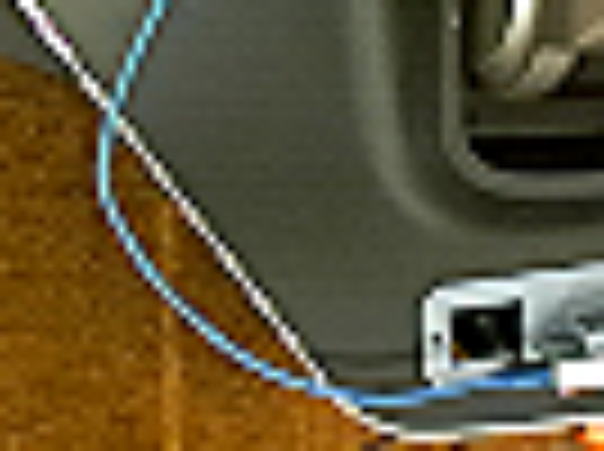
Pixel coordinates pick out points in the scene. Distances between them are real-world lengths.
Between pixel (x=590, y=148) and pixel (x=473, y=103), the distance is 0.07 metres.
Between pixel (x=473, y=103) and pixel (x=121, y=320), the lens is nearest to pixel (x=473, y=103).
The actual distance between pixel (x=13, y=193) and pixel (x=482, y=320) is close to 0.44 metres.
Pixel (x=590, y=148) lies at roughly 0.42 metres from the camera.
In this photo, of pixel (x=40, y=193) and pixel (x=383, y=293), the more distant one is pixel (x=40, y=193).
